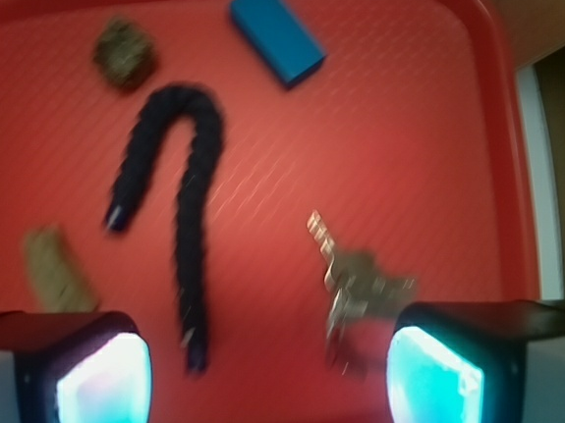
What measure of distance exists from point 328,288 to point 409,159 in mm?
96

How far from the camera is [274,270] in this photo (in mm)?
190

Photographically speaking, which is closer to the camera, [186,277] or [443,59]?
[186,277]

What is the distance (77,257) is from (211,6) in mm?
171

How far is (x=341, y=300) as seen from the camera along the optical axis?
0.640ft

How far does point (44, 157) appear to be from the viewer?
172mm

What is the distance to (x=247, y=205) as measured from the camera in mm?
190

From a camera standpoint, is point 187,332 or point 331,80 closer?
point 187,332

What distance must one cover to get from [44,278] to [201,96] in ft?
0.424

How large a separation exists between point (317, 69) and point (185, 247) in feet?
0.439

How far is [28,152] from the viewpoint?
0.558ft

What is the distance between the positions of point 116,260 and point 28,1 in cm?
16.5

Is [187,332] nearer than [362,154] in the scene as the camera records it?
Yes

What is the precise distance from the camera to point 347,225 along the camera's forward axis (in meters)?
0.200

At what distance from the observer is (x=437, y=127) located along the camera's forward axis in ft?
0.705

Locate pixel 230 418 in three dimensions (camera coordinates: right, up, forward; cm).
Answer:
(-3.0, -12.1, 18.0)

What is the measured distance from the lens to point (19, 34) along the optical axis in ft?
0.569

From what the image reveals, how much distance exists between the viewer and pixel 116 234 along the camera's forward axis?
176 mm

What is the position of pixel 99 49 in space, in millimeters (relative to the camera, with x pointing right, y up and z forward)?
(-98, 88, 164)

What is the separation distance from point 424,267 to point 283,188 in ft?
0.336

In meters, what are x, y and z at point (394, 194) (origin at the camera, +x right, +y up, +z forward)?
(0.070, 0.010, 0.206)
